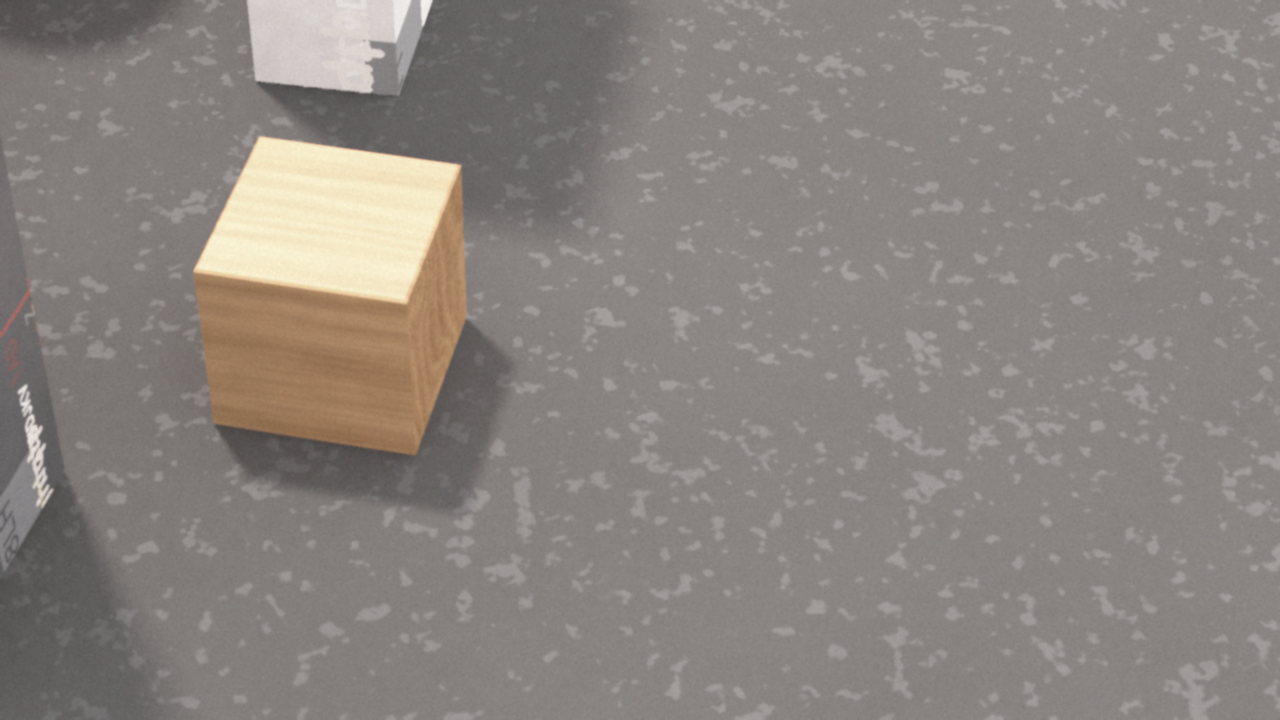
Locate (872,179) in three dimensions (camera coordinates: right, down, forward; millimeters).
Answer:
(56, -44, 632)

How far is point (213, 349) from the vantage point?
0.551 meters

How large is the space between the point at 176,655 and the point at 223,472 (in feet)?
0.167

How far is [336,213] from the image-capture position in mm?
550

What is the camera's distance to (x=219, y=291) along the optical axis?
1.767 ft

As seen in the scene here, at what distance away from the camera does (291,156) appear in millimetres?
563

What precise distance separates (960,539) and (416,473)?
117mm

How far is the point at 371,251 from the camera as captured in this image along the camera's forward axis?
21.30 inches

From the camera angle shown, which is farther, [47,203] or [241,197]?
[47,203]

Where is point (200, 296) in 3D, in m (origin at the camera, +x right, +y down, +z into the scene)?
(-0.091, -0.013, 0.541)

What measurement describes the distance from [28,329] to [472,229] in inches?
5.02

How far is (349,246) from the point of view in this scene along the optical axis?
54.2cm

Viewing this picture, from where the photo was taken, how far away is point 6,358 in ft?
1.689

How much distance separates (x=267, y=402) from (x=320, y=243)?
0.039 meters

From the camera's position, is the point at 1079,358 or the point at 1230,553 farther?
the point at 1079,358

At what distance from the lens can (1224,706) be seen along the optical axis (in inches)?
20.30

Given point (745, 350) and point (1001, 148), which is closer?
point (745, 350)
